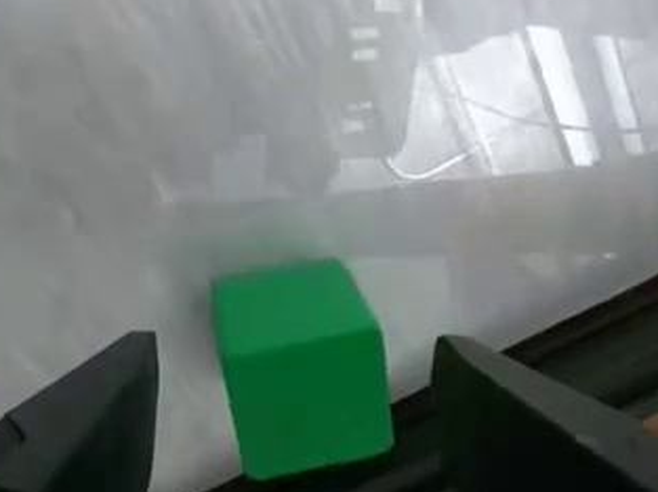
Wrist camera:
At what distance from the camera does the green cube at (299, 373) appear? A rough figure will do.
The green cube at (299, 373) sits 5in from the camera.
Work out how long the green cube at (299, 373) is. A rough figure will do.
The estimate for the length of the green cube at (299, 373) is 2in.
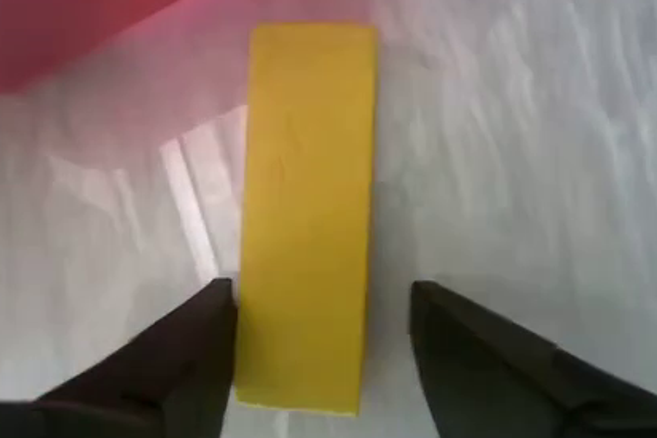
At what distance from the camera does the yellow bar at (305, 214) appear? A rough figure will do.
The yellow bar at (305, 214) sits 4in from the camera.
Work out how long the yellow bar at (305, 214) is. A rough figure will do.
The estimate for the length of the yellow bar at (305, 214) is 3in.
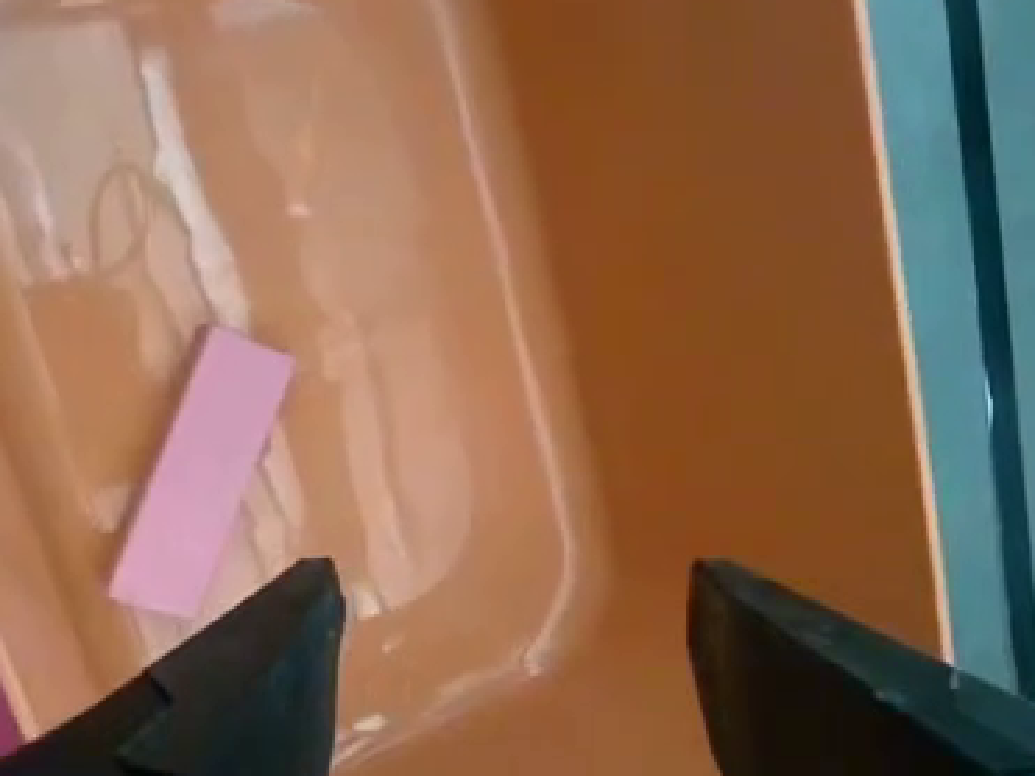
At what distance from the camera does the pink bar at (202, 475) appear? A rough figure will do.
The pink bar at (202, 475) sits 9in from the camera.
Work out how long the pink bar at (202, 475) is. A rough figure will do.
The estimate for the length of the pink bar at (202, 475) is 3in.
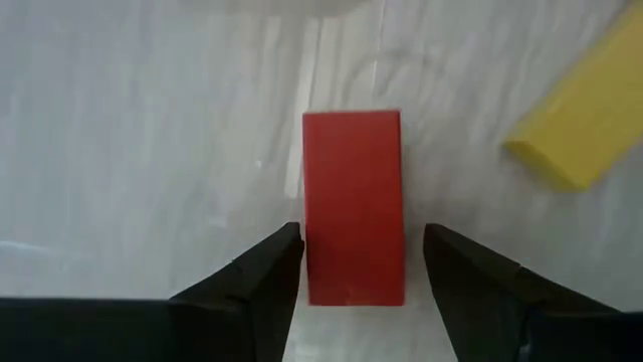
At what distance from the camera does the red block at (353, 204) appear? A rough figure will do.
The red block at (353, 204) sits 4in from the camera.
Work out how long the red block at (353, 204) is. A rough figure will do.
The estimate for the length of the red block at (353, 204) is 2in.
